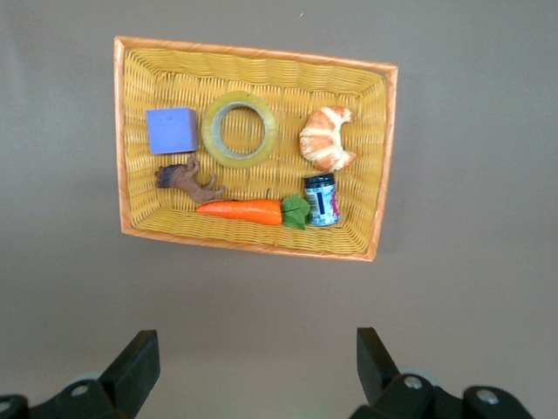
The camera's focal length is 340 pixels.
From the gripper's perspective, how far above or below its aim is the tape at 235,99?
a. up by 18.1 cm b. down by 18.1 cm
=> a
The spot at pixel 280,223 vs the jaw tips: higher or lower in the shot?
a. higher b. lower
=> a
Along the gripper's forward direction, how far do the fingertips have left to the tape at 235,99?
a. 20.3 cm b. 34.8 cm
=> b
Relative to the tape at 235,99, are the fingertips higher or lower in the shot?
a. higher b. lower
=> b
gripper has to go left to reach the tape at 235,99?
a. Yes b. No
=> a
